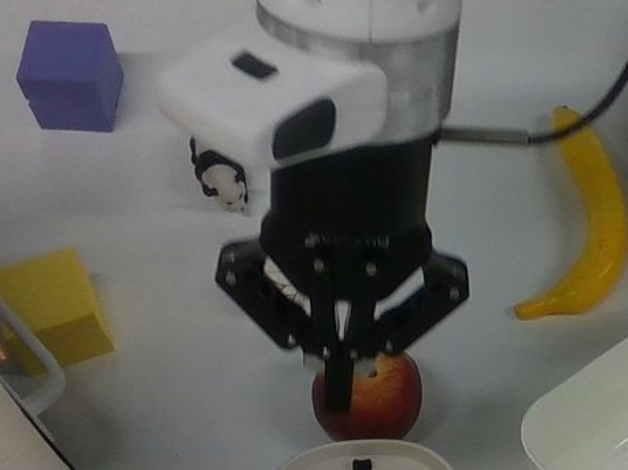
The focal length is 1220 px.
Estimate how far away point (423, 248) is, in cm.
59.4
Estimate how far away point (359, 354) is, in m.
0.63
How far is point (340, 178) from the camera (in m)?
0.54
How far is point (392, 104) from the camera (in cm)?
51.1
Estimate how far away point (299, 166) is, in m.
0.54
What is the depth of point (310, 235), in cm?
55.8
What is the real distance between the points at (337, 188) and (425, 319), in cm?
10.0
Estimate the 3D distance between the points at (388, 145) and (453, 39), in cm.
5.8
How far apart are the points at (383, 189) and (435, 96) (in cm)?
4.9
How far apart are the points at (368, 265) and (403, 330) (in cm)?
4.7
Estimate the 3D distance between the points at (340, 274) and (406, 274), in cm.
3.2
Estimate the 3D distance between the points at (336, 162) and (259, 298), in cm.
10.3
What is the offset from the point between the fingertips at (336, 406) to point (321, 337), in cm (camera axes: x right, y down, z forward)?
-0.2, -3.5, -4.5
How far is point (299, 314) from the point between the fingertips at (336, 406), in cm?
5.9
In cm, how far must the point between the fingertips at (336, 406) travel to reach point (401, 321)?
6.4
